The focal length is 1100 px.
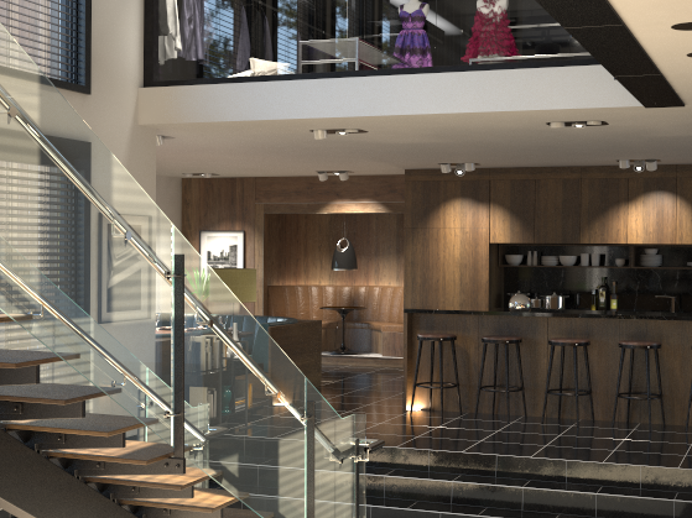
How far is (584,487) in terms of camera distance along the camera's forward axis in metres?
8.30

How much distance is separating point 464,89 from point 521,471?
9.94ft

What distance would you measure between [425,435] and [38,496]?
5.01 m

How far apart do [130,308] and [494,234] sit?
9.49m

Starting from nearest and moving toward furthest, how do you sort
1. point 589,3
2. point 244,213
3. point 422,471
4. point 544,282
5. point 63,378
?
point 589,3
point 63,378
point 422,471
point 544,282
point 244,213

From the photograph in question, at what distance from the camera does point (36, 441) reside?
5.02 metres

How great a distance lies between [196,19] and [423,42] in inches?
262

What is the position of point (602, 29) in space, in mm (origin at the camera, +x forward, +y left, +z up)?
(5185, -1220, 1096)

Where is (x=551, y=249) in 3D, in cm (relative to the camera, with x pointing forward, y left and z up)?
(1436, -271, 13)

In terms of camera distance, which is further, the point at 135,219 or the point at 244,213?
the point at 244,213

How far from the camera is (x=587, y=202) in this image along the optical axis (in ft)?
43.9

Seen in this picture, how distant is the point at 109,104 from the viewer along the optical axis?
923cm

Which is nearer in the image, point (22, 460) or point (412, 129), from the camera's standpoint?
point (22, 460)

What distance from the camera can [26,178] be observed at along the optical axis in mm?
4159

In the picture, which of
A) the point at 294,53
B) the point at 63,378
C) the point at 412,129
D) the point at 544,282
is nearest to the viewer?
the point at 63,378

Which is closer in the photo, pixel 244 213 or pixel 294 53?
pixel 244 213

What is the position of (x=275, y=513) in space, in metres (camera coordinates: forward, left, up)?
(6.09, 0.39, -1.41)

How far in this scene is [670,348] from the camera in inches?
402

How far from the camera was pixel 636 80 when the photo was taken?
6.71 m

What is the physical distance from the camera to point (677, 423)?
10194 mm

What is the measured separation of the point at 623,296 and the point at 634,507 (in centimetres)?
632

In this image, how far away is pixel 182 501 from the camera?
5.64 m

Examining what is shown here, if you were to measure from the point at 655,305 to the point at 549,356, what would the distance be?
12.3 feet
